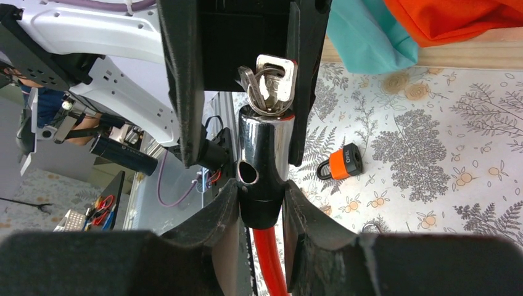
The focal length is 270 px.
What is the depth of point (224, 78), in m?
0.179
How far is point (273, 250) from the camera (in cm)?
14.4
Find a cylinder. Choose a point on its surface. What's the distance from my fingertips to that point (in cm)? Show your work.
Where the fingertips would meet: at (262, 183), depth ≈ 14.9 cm
Cylinder: at (264, 131), depth ≈ 10.5 cm
Forward = object depth - fingertip depth = 10.5 - 14.9 = -4.4 cm
Right of the fingertips ≈ 0.1 cm
Down from the fingertips ≈ -2.6 cm
Distance = √(forward² + right² + down²) = √((-4.4)² + 0.1² + (-2.6)²) = 5.1 cm
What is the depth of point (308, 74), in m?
0.127
